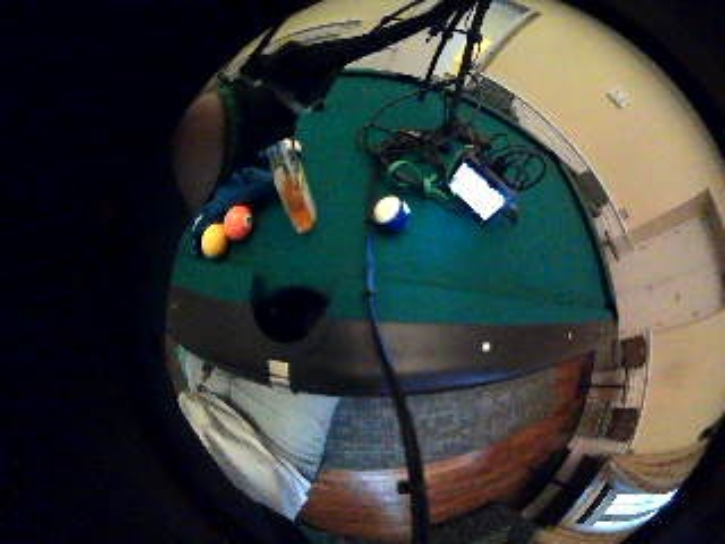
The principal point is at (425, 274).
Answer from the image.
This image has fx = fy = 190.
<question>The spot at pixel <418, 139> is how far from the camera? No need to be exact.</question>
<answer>Around 38 centimeters.</answer>
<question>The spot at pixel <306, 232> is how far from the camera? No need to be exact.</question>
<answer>Around 25 centimeters.</answer>
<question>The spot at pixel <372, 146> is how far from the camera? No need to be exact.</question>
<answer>Around 35 centimeters.</answer>
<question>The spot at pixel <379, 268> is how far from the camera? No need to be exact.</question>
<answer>Around 27 centimeters.</answer>
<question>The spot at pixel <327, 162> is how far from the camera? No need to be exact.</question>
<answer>Around 30 centimeters.</answer>
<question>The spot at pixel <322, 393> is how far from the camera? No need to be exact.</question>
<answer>Around 16 centimeters.</answer>
